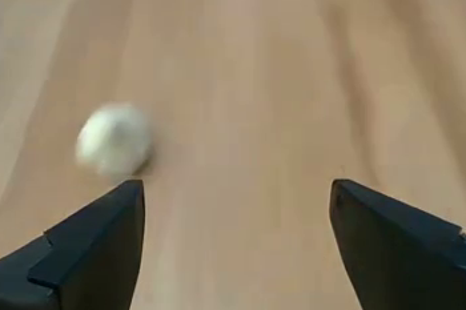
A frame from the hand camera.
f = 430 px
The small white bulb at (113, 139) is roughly 3.8 cm across.
